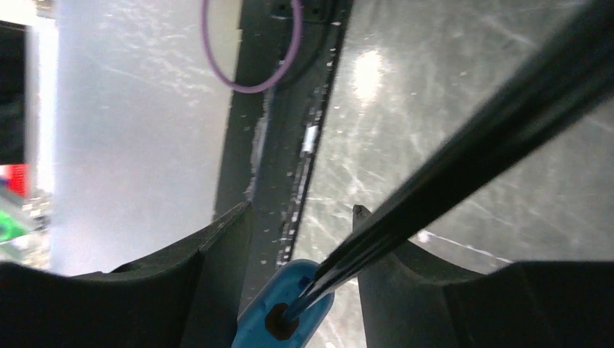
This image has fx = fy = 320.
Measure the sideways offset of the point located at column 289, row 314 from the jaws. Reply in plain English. The off-center distance of the point located at column 289, row 314 from the gripper centerline is 0.4 centimetres to the left.
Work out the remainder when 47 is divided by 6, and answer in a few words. The remainder is 5
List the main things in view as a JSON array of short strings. ["black gripper fingers", "long black object", "blue piece with a dark hole", "purple loop", "pale panel", "grey marbled surface"]
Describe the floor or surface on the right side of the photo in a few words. Shiny grey, marble-like surface
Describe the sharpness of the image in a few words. Blurry, with motion blur
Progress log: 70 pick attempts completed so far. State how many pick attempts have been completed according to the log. The log says 70 pick attempts have been completed.
